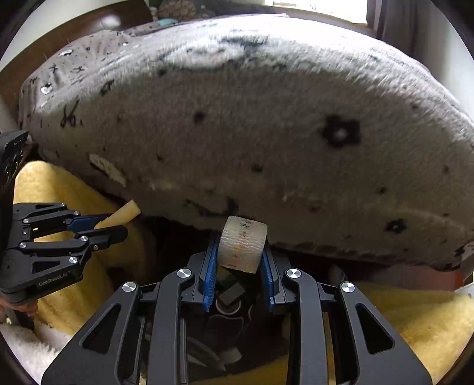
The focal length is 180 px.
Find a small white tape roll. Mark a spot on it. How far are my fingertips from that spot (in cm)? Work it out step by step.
Where the fingertips would meet: pixel (238, 245), depth ≈ 12.9 cm
Small white tape roll: pixel (242, 248), depth ≈ 10.1 cm
Forward = object depth − fingertip depth = 10.1 − 12.9 = -2.8 cm
Right of the fingertips ≈ 0.2 cm
Down from the fingertips ≈ -0.6 cm
Distance = √(forward² + right² + down²) = √((-2.8)² + 0.2² + (-0.6)²) = 2.9 cm
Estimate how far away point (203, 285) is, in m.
0.071
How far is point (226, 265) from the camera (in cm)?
10.5
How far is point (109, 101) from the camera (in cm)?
14.5
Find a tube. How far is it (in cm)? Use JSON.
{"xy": [121, 214], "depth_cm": 15.0}
